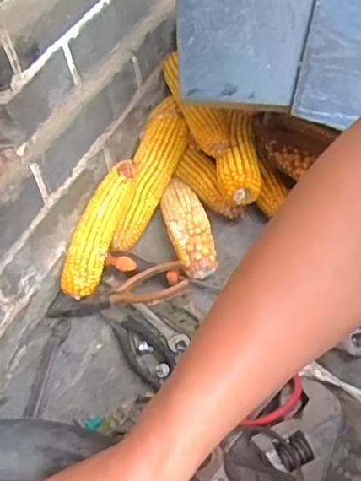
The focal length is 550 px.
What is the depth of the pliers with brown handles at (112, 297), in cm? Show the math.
Edges: (50, 317), (181, 265)
Physical size ≈ 18.0 cm
Size in pixels = √((181 − 50)² + (317 − 265)²) = 141 px
Depth = focal length × physical size ÷ size in pixels = 550 × 18.0 ÷ 141 = 70.2 cm
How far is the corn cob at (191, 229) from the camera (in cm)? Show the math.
Edges: (172, 179), (205, 279)
Physical size ≈ 14.3 cm
Size in pixels = √((205 − 172)² + (279 − 179)²) = 105 px
Depth = focal length × physical size ÷ size in pixels = 550 × 14.3 ÷ 105 = 74.9 cm
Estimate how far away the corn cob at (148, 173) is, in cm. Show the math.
Edges: (173, 97), (114, 250)
Physical size ≈ 22.7 cm
Size in pixels = √((173 − 114)² + (250 − 97)²) = 164 px
Depth = focal length × physical size ÷ size in pixels = 550 × 22.7 ÷ 164 = 76.1 cm
